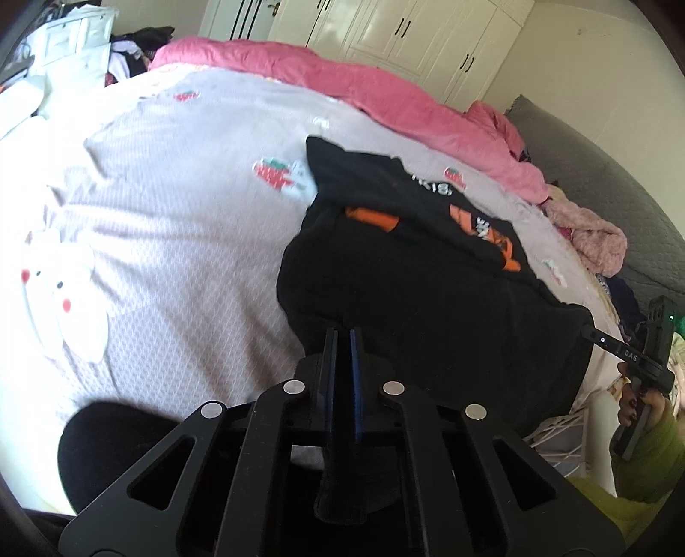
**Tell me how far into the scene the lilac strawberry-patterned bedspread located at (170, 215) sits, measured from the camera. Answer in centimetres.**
I'd estimate 18.3 cm.

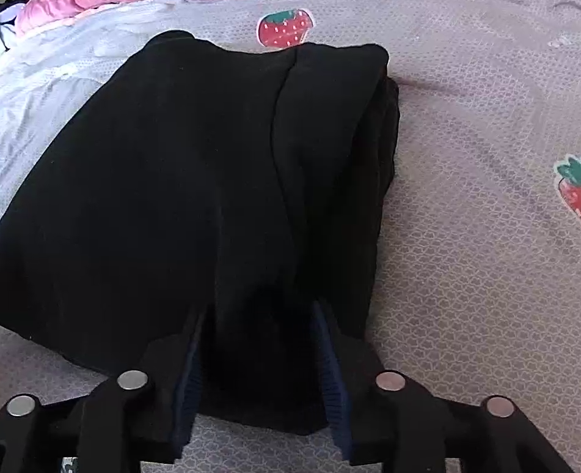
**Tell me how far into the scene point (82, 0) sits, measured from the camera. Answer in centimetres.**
I'd estimate 65.6 cm.

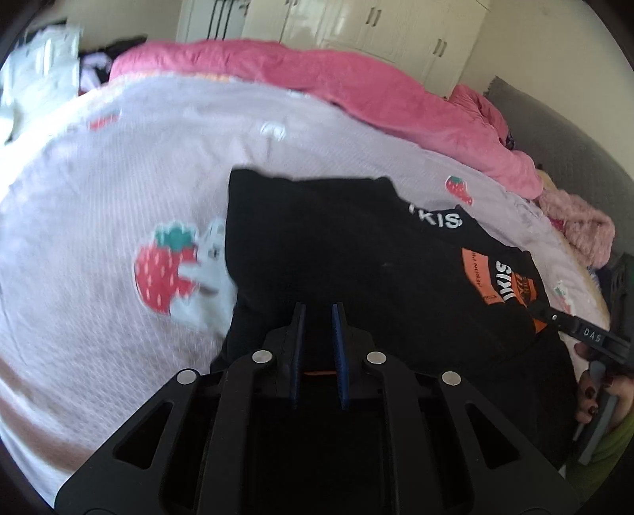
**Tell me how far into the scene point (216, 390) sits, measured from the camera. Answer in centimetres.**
I'd estimate 6.4 cm.

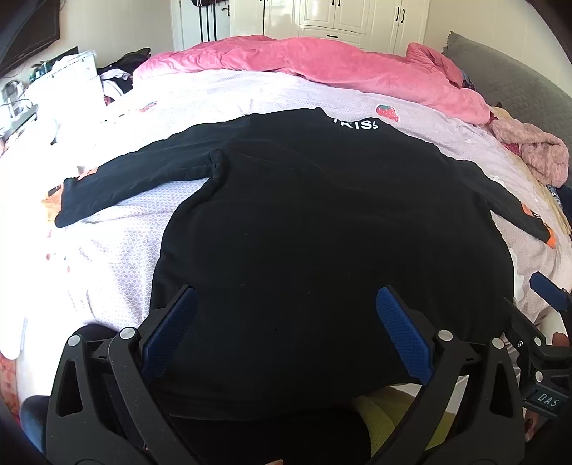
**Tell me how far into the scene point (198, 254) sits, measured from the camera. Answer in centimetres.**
I'd estimate 17.5 cm.

